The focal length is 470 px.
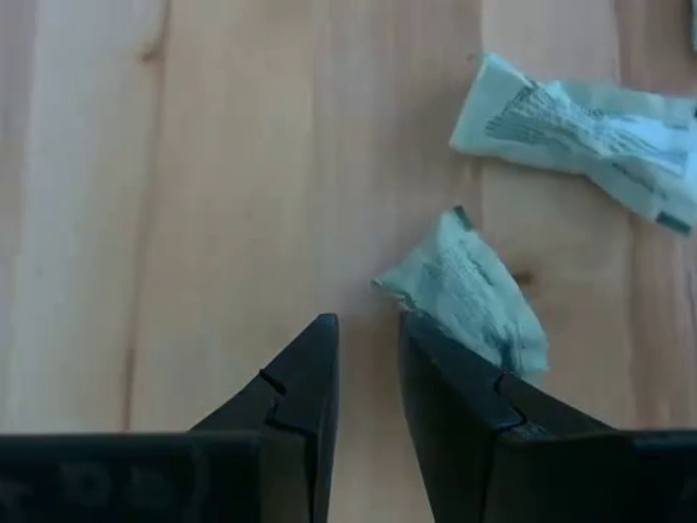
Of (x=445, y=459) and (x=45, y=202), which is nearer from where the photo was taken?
(x=445, y=459)

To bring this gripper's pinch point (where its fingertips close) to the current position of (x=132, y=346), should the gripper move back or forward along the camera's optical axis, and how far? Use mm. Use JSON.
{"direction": "forward", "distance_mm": 20}

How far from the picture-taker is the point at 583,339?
0.110 metres

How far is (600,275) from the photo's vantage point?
4.36 inches

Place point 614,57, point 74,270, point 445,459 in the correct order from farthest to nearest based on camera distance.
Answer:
point 74,270, point 614,57, point 445,459

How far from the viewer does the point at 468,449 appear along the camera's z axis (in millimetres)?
65

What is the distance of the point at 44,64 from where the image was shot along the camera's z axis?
5.60 inches

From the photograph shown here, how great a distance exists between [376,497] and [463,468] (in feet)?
0.182

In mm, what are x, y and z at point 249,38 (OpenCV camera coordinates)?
(-28, -62, 131)

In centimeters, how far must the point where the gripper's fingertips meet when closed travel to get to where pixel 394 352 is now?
1.0

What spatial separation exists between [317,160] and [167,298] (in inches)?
2.19

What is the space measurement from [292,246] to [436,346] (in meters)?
0.052

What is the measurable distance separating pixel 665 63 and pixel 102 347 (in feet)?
0.529

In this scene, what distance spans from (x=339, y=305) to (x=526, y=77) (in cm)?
6.9

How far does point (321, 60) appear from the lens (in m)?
0.127

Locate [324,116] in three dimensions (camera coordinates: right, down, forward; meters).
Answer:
(-0.007, -0.038, 0.125)

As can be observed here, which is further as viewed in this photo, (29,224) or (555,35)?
(29,224)

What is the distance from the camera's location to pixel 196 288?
0.127m

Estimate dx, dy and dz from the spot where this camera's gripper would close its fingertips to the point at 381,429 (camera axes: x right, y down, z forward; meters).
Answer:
(0.001, 0.023, 0.006)

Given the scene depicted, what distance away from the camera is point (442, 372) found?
76 millimetres

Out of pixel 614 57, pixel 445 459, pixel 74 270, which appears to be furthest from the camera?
pixel 74 270

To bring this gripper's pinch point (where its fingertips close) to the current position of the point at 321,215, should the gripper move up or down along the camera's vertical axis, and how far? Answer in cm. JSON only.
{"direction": "up", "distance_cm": 3.0}

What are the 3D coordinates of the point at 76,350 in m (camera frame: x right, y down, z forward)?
(-0.078, 0.026, 0.132)

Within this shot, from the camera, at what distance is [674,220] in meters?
0.102

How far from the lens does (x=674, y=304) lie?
0.353 feet

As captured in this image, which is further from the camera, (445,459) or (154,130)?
(154,130)

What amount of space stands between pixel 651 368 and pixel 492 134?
0.063 m
